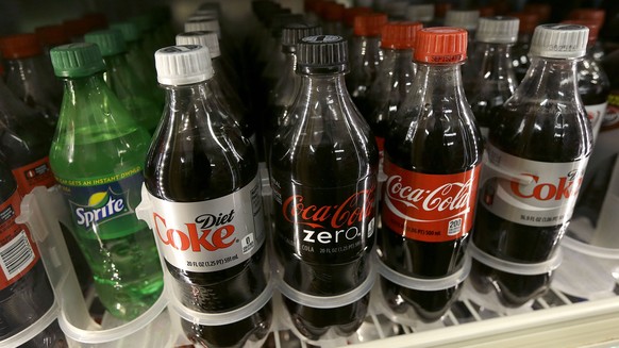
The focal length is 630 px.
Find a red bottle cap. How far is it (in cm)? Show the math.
Location: (440, 45)
Endpoints: (415, 47), (466, 43)
Size in pixels = √((466 − 415)² + (47 − 43)²) = 51 px
Physical size ≈ 3.0 cm
Distance = focal length × physical size ÷ size in pixels = 630 × 3.0 ÷ 51 = 37.1 cm
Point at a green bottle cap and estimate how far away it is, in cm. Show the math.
Location: (77, 60)
Endpoints: (51, 60), (102, 60)
Size in pixels = 102 − 51 = 51 px
Physical size ≈ 3.1 cm
Distance = focal length × physical size ÷ size in pixels = 630 × 3.1 ÷ 51 = 38.3 cm
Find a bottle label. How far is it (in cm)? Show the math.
Location: (211, 230)
Endpoints: (156, 239), (263, 219)
Size in pixels = √((263 − 156)² + (239 − 219)²) = 109 px
Physical size ≈ 6.5 cm
Distance = focal length × physical size ÷ size in pixels = 630 × 6.5 ÷ 109 = 37.6 cm
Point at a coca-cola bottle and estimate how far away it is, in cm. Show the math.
Location: (323, 193)
Endpoints: (321, 35), (325, 333)
Size in pixels = √((325 − 321)² + (333 − 35)²) = 298 px
Physical size ≈ 18.3 cm
Distance = focal length × physical size ÷ size in pixels = 630 × 18.3 ÷ 298 = 38.7 cm
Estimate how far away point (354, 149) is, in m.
0.380
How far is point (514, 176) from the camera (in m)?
0.414
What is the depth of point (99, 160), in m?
0.414
